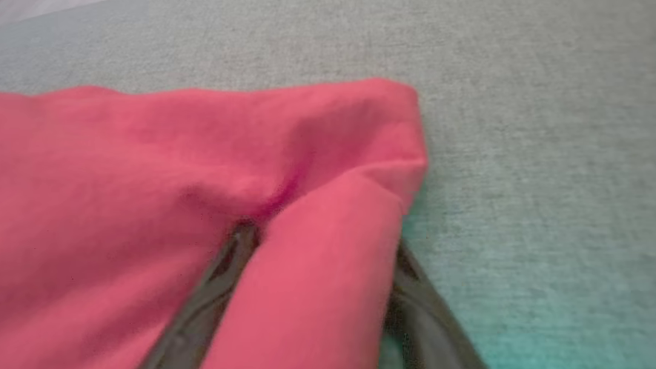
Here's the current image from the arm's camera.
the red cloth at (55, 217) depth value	3 inches
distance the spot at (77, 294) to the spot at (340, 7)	6 inches
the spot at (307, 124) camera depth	4 inches
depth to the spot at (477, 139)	4 inches
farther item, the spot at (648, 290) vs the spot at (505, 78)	the spot at (505, 78)
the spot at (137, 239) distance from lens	3 inches
